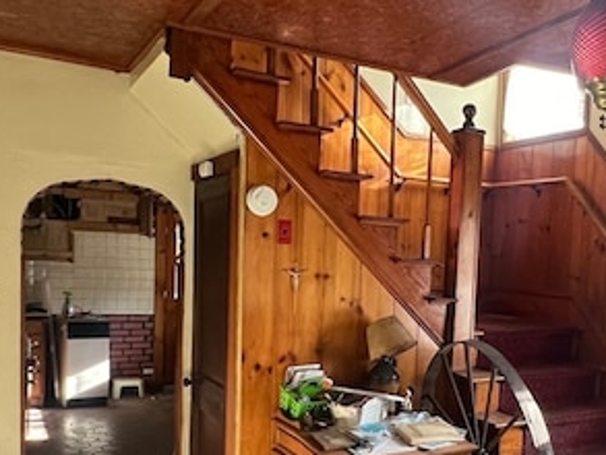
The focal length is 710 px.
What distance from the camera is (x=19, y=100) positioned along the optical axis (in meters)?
4.02

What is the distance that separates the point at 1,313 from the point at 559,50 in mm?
3093

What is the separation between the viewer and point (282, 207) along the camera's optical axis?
3497 mm

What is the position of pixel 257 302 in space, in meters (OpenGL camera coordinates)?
(-0.20, -0.37, -3.45)

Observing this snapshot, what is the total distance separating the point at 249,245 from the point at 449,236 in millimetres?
989

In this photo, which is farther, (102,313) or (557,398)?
(102,313)

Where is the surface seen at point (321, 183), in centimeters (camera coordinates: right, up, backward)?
(10, 19, -328)

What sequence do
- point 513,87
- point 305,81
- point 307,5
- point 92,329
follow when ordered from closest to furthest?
point 307,5
point 305,81
point 513,87
point 92,329

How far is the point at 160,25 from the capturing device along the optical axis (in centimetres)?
329

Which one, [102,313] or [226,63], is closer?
[226,63]

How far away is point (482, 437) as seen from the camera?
314 cm

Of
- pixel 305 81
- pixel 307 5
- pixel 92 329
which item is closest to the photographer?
pixel 307 5

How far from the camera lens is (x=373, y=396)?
127 inches

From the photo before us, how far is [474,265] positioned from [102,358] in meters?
5.47

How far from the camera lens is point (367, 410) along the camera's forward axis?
3.10 m

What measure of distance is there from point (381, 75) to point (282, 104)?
1502 mm

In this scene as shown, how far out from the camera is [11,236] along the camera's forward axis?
400 cm

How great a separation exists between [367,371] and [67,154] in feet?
6.48

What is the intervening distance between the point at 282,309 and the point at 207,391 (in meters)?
0.78

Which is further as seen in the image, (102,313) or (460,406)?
(102,313)

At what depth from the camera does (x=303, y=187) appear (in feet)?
10.7

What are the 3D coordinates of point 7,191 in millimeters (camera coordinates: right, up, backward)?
(-1494, 162, -4011)

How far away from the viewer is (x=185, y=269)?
440 cm
